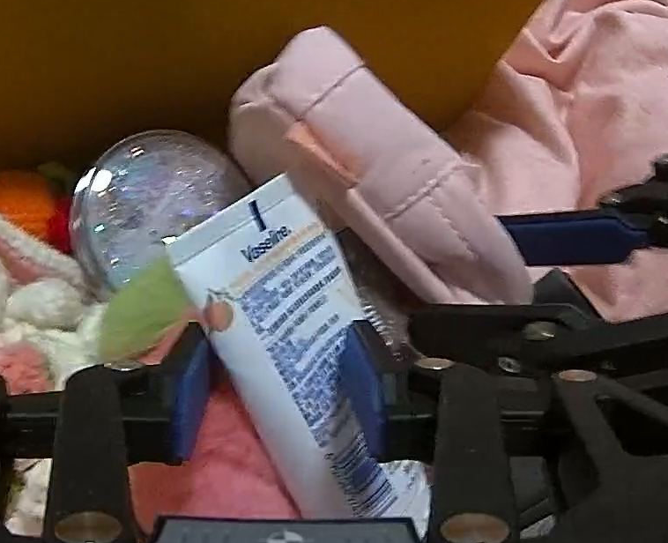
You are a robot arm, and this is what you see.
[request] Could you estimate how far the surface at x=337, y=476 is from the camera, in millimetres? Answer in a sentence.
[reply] Along the camera's viewing axis, the surface at x=337, y=476 is 158 millimetres out.
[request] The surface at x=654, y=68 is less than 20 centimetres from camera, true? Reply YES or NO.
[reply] NO.
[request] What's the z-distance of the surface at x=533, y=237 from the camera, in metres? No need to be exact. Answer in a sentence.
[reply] In this image, the depth of the surface at x=533, y=237 is roughly 0.21 metres.
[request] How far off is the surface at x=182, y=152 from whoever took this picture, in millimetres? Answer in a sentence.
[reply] The z-distance from the camera to the surface at x=182, y=152 is 231 millimetres.
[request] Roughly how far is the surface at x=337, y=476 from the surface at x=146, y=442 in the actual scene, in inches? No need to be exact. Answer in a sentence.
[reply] As the crow flies, the surface at x=337, y=476 to the surface at x=146, y=442 is 3 inches.
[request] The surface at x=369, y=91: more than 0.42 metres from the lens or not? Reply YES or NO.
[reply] NO.
